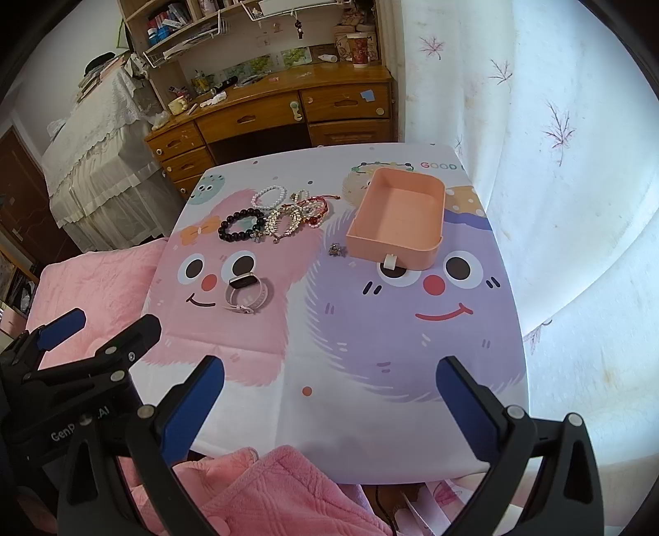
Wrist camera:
The spot at pixel <225, 106> vs the spot at pixel <386, 324>: is the first one nearer the camera? Answer yes or no.
No
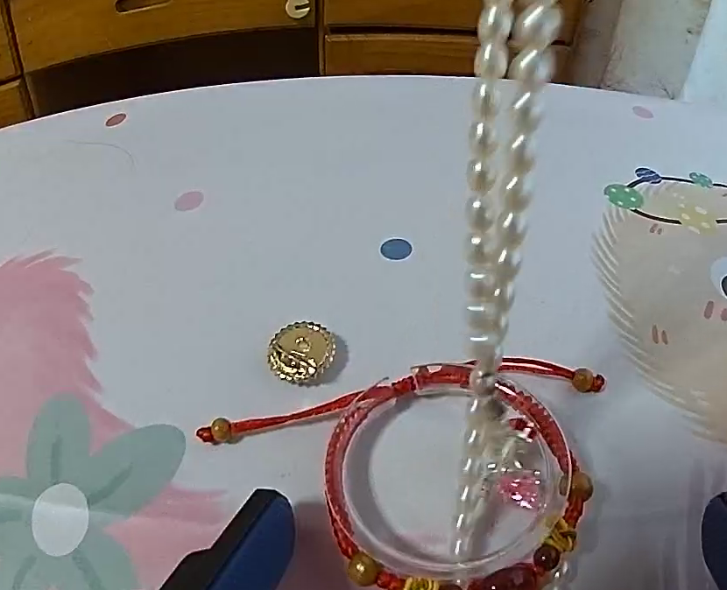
The spot at pixel <511, 421> vs the spot at pixel <330, 149>: is the first one nearer the camera? Answer yes or no.
Yes
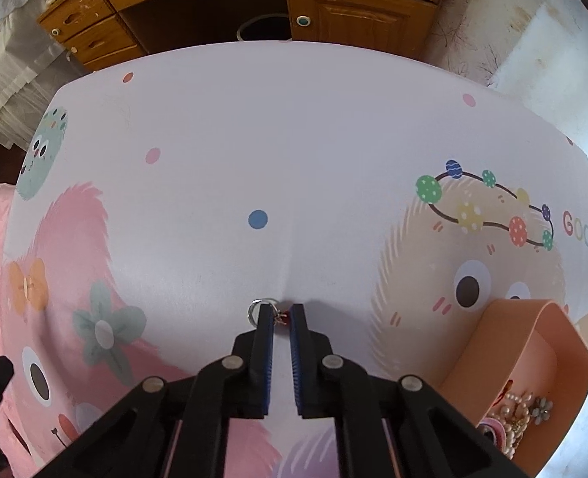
The spot at pixel <311, 241> vs the spot at pixel <98, 118>: is the first one nearer the camera? Answer yes or no.
Yes
